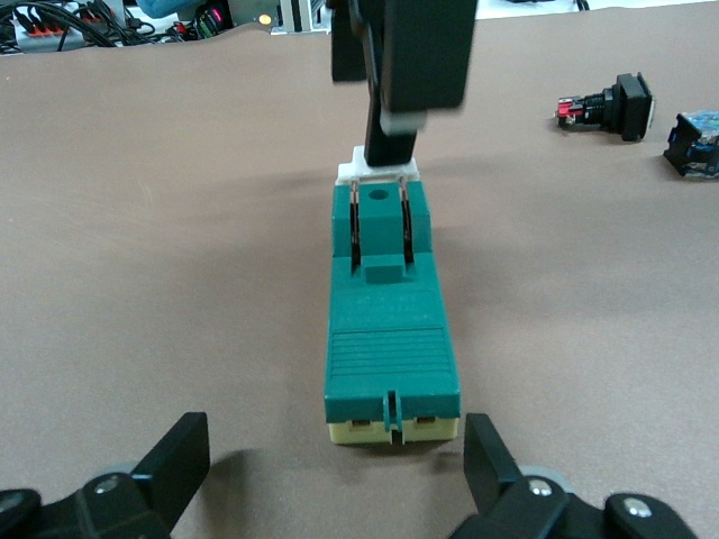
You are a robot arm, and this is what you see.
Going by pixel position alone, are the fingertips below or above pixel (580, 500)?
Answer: above
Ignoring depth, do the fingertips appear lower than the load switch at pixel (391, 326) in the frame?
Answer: yes
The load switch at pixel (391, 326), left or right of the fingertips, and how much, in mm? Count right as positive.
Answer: +21
